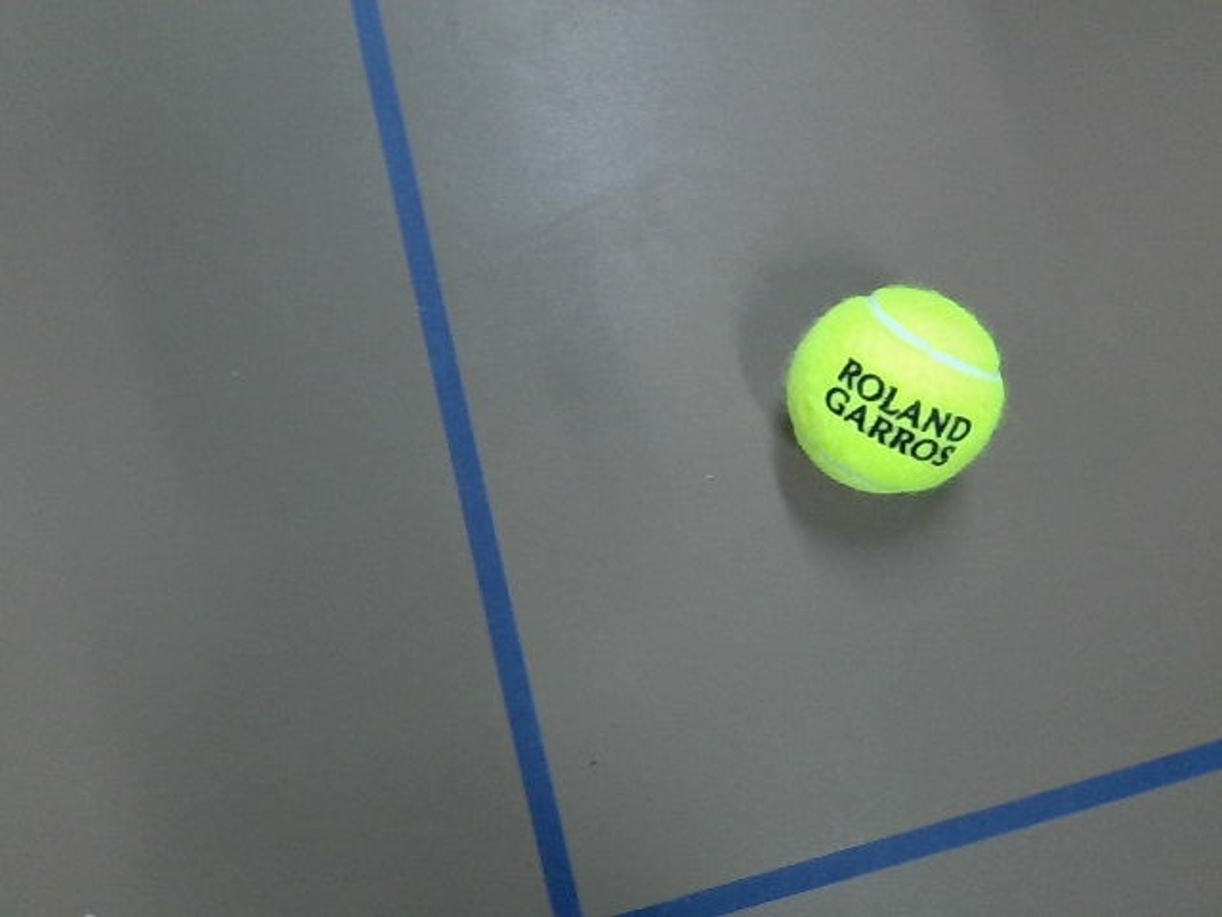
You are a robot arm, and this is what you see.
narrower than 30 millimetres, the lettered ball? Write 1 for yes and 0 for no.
0
